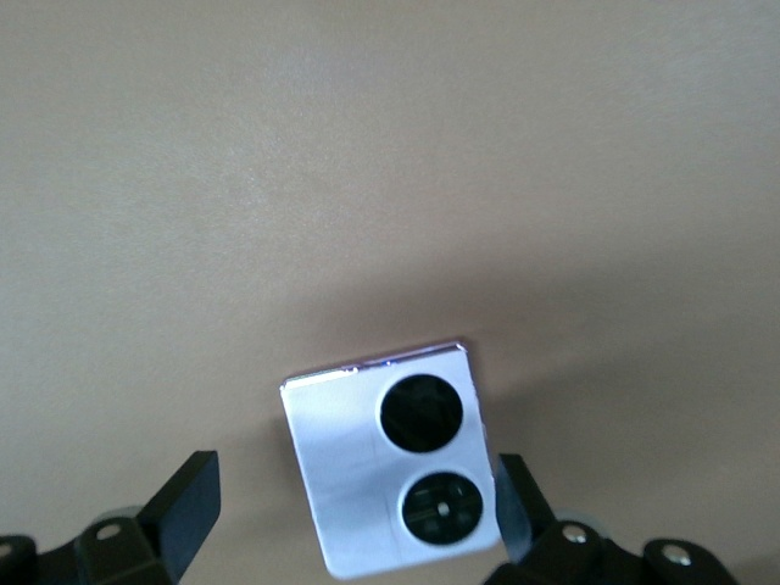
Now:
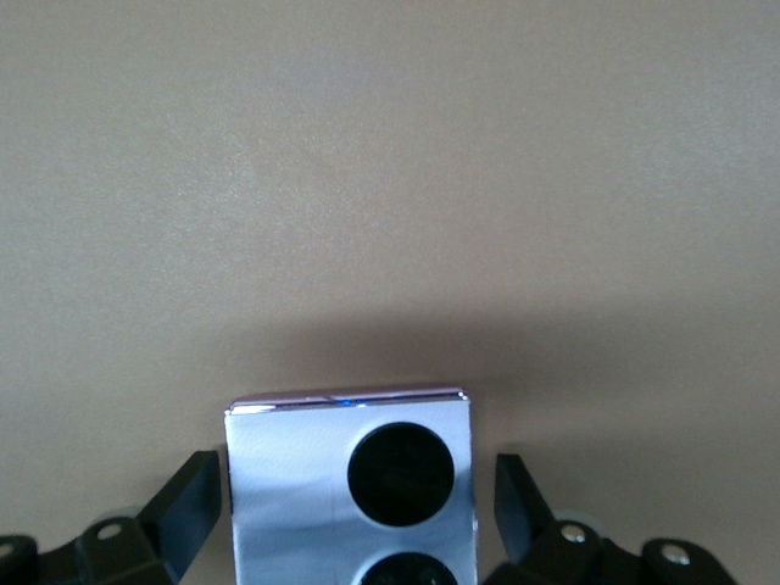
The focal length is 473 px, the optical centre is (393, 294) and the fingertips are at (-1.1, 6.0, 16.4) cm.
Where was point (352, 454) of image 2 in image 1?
[382, 404]
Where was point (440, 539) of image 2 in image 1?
[460, 459]
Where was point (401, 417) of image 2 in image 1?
[415, 370]
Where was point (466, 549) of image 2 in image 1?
[481, 464]
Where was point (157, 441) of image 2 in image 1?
[232, 420]
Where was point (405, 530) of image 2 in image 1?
[431, 456]
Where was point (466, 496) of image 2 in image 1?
[475, 424]
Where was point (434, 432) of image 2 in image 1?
[442, 378]
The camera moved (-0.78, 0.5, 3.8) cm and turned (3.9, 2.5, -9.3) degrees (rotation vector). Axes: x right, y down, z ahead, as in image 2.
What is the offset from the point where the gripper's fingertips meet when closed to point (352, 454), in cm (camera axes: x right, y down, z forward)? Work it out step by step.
Match in image 1: (382, 404)
Lens distortion: small
With the camera's turn undone = (382, 404) rotated by (-3.9, -2.5, 9.3) degrees = (340, 434)
Parallax in y = 434 − 454 = -20 px
Pixels from centre = 434 − 294 = 140 px
Depth = (focal length × move down − pixels from centre × move ahead) ÷ parallax = (473 × 0.5 − 140 × 3.8) ÷ (-20) = (236.5 − 532) ÷ (-20) = -295.5 ÷ (-20) = 14.8 cm
Right of the camera = (x − centre x) × depth ÷ focal length = (352 − 393) × 14.8 ÷ 473 = -1.3 cm
Down from the camera = (y − centre y) × depth ÷ focal length = (454 − 294) × 14.8 ÷ 473 = 5.0 cm
From the fingertips = (right, down, depth) − fingertips = (-1.3, 5.0, 14.8) − (-1.1, 6.0, 16.4) = (-0.2, -1.0, -1.6) cm
If I closed now, would that point be between the fingertips? maybe
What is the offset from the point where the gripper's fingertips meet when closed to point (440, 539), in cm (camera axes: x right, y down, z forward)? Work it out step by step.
Match in image 1: (460, 459)
Lens distortion: small
With the camera's turn undone = (460, 459) rotated by (-3.9, -2.5, 9.3) degrees = (410, 502)
Parallax in y = 502 − 539 = -37 px
Pixels from centre = 502 − 294 = 208 px
Depth = (focal length × move down − pixels from centre × move ahead) ÷ parallax = (473 × 0.5 − 208 × 3.8) ÷ (-37) = (236.5 − 790.4) ÷ (-37) = -553.9 ÷ (-37) = 15.0 cm
Right of the camera = (x − centre x) × depth ÷ focal length = (440 − 393) × 15.0 ÷ 473 = 1.5 cm
Down from the camera = (y − centre y) × depth ÷ focal length = (539 − 294) × 15.0 ÷ 473 = 7.8 cm
From the fingertips = (right, down, depth) − fingertips = (1.5, 7.8, 15.0) − (-1.1, 6.0, 16.4) = (2.6, 1.8, -1.4) cm
If I closed now, would that point be between the fingertips? maybe
